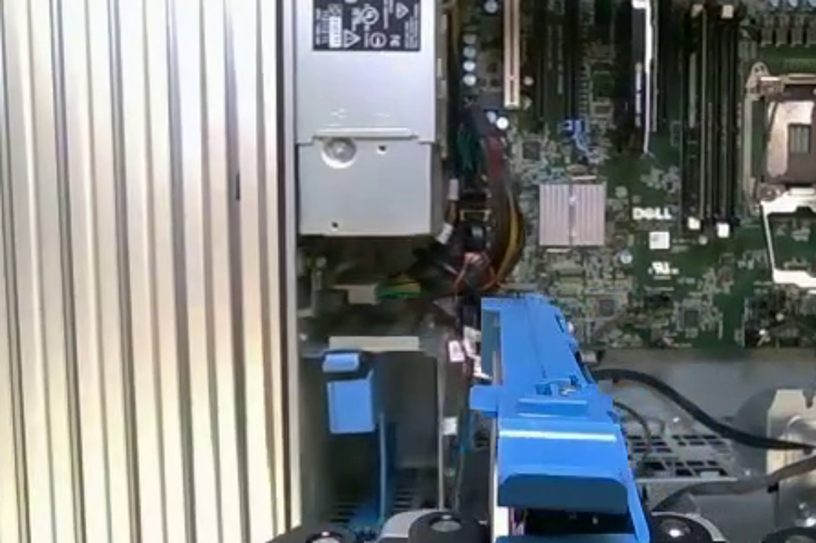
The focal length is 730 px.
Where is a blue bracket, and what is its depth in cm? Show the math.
Pixel: (546, 441)
Edge pixels: (490, 495), (633, 476)
Size in the image = √((633 - 490)² + (495 - 476)²) = 144 px
Real size ≈ 2.2 cm
Depth = focal length × real size / size in the image = 730 × 2.2 / 144 = 11.2 cm
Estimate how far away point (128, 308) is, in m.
0.532
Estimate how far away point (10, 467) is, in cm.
53.2
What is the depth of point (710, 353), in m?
0.513
